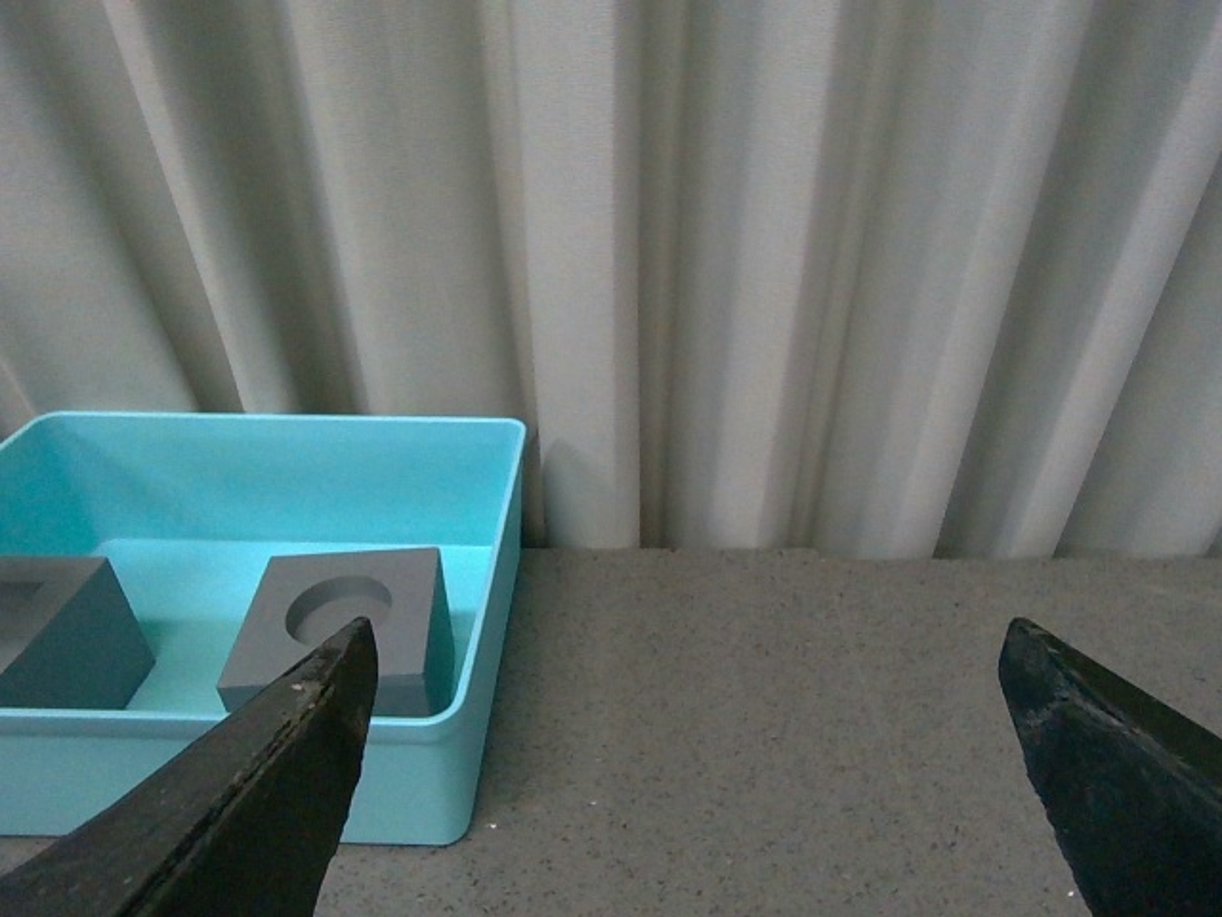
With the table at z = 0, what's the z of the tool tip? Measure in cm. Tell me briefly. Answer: The drop is 27.1 cm.
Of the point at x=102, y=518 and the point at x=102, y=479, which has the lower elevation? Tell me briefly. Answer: It's the point at x=102, y=518.
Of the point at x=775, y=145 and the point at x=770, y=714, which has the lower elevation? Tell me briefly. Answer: The point at x=770, y=714 is lower.
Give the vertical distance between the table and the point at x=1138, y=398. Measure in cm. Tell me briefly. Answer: It's 11.7 cm up.
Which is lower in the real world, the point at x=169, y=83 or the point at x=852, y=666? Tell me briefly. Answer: It's the point at x=852, y=666.
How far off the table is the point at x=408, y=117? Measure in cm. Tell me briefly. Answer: Its height is 28.6 cm.
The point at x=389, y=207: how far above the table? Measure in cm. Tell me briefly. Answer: Its height is 23.8 cm.
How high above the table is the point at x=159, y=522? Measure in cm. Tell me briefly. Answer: It's 1.7 cm up.
